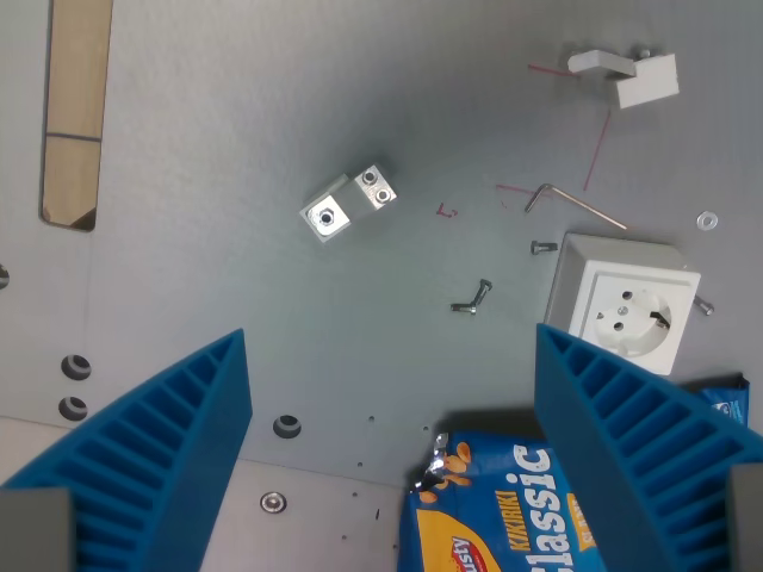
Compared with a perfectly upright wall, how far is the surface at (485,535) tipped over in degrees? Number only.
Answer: 20
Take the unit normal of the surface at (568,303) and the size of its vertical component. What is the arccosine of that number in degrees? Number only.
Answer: 87
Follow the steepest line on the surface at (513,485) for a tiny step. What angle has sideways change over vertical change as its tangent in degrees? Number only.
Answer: 43
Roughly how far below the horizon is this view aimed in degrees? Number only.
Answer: 67
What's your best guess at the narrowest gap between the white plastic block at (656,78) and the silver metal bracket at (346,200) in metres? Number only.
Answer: 0.12
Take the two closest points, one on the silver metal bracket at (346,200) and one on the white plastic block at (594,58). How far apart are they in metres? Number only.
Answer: 0.11
